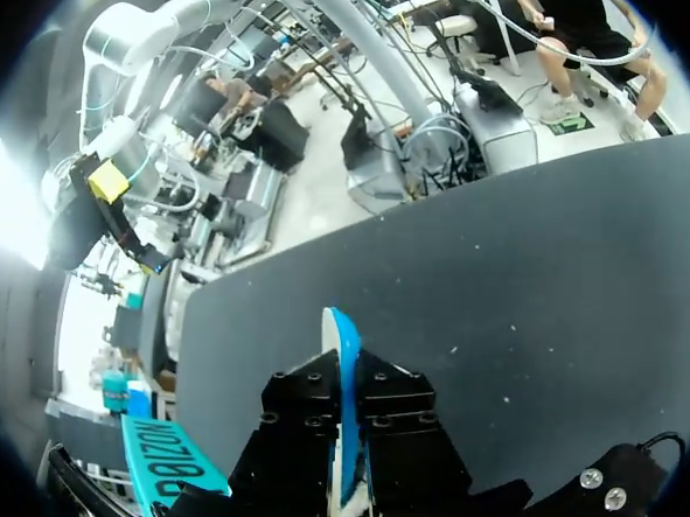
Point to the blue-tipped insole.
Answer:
(337, 334)

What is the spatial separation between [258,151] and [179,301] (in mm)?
1434

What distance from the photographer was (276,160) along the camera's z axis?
6.621ft

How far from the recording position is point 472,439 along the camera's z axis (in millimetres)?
116

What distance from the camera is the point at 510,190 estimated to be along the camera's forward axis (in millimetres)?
164

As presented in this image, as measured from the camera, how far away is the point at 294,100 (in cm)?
314.6

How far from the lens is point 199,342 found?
424mm

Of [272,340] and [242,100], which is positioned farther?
[242,100]

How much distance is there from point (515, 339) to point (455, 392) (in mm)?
54

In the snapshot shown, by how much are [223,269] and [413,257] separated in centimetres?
236.4

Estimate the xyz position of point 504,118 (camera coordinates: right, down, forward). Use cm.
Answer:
(55.4, -49.3, 62.3)

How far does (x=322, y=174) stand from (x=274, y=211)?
1.675ft

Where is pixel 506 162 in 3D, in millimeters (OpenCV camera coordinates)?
(586, -354, 713)

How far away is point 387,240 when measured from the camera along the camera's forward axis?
226 millimetres

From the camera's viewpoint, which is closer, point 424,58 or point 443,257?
point 443,257

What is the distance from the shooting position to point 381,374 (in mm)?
87

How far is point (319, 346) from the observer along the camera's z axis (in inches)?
8.95

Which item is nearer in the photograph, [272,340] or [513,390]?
[513,390]
